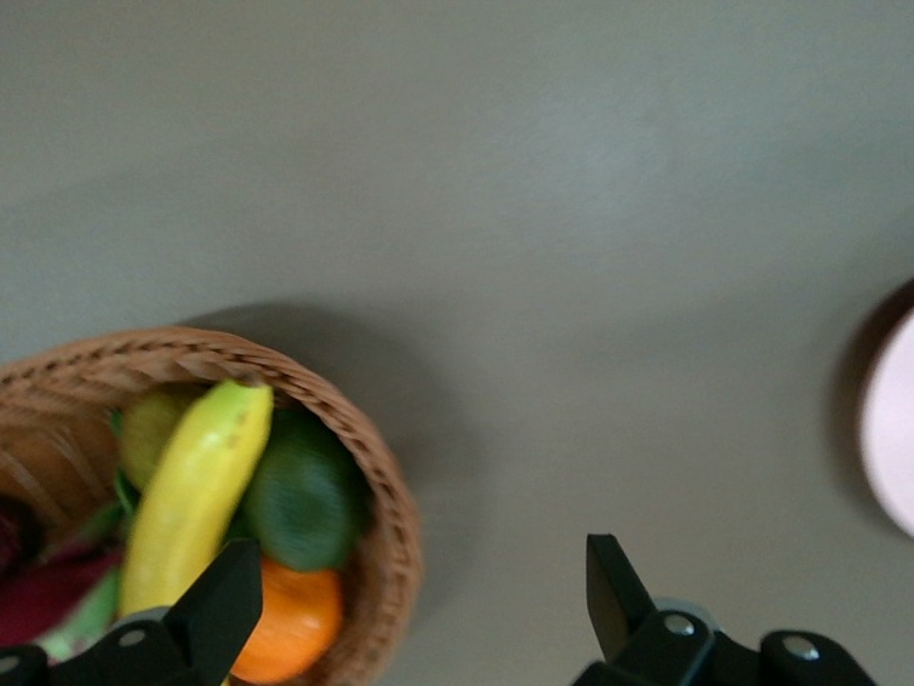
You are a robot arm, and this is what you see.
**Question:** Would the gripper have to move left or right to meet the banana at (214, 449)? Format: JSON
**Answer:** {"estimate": "left"}

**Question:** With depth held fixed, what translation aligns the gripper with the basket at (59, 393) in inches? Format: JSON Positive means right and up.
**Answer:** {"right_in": -7.7, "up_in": 0.8}

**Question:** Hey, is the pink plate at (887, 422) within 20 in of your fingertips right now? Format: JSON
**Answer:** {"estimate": true}

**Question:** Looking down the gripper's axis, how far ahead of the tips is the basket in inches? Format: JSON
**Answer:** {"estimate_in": 5.0}

